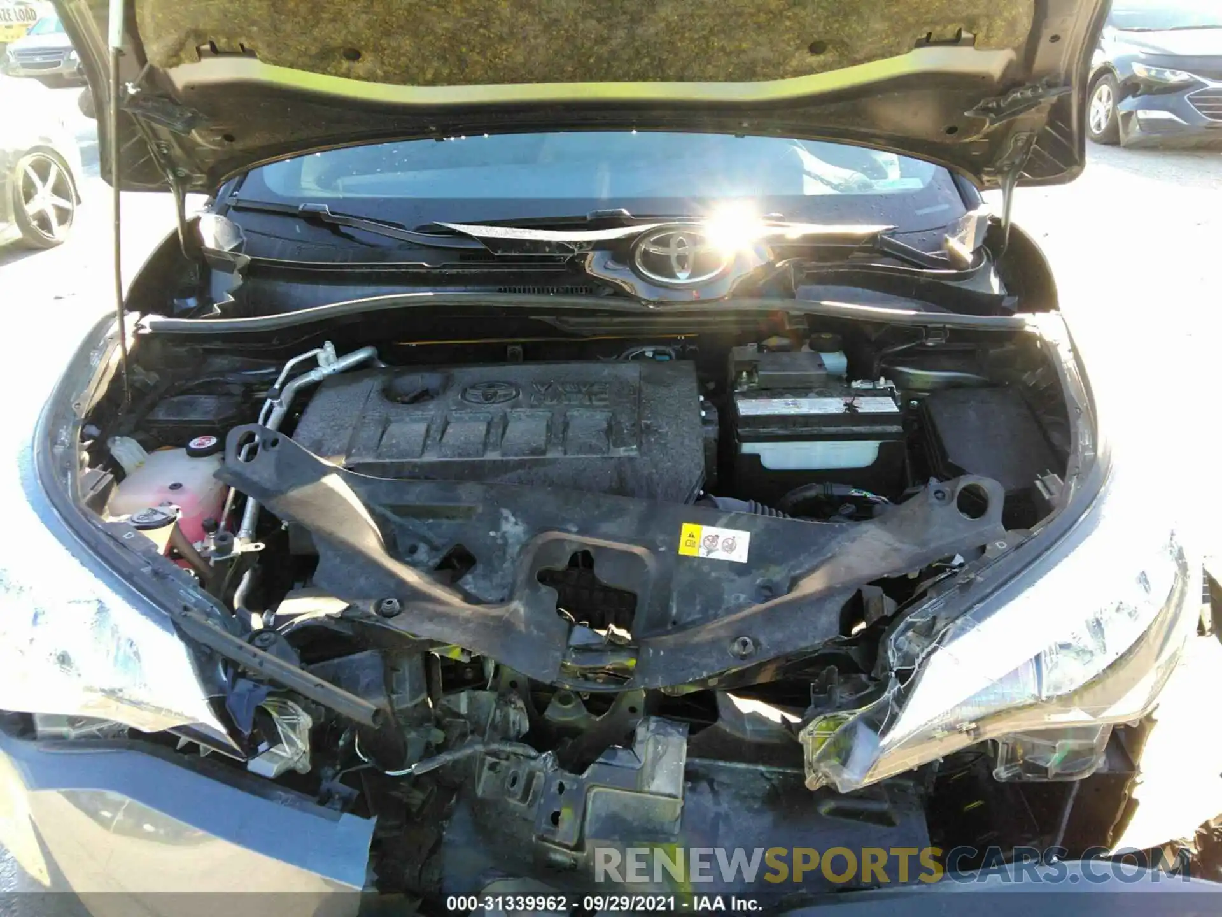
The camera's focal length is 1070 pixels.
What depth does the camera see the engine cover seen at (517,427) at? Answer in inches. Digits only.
58.0
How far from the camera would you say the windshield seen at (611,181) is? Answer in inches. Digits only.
73.1
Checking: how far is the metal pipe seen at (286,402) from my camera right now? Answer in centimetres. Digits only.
157.9
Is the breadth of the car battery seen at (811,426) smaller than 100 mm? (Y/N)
N
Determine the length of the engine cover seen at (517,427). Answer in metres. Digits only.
0.551
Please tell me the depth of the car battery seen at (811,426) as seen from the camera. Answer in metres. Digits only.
1.525
